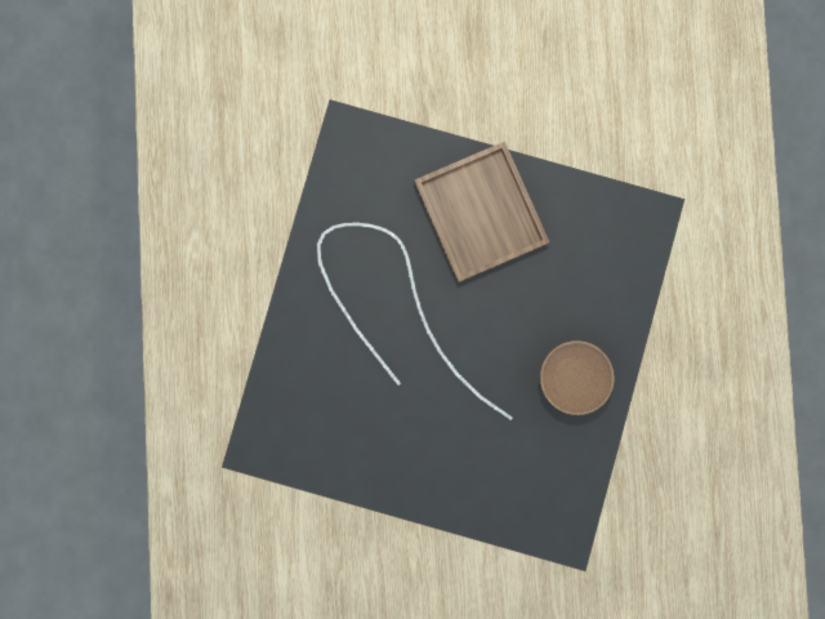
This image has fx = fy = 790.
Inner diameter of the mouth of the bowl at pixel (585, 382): 80 mm
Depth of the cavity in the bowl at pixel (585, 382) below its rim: 20 mm
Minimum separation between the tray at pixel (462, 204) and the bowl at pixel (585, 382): 114 mm
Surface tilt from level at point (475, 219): 0 deg
